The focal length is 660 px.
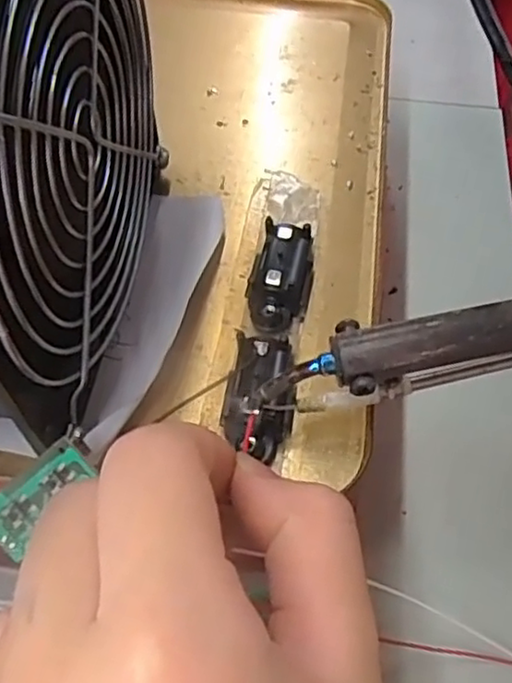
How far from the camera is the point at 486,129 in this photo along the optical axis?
1.084 ft

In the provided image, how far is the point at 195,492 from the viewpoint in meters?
0.12

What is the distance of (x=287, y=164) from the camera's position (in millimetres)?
236

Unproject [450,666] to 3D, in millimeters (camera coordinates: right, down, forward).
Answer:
(62, 102, 208)

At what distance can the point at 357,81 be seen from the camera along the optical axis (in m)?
0.26

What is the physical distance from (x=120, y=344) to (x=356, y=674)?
11.3 centimetres

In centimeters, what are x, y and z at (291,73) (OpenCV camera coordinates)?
(1.6, -11.0, 26.4)

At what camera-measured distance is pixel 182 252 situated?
218 mm

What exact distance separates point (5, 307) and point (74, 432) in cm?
3.6

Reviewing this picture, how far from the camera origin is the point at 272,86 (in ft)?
0.85

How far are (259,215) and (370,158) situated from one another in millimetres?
50

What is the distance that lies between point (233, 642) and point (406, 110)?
1.008 ft

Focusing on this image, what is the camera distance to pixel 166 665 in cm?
9.7

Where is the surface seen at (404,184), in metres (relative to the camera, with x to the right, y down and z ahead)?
(0.074, -0.078, 0.317)

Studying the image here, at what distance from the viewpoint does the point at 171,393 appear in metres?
0.19

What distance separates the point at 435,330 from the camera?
157 millimetres
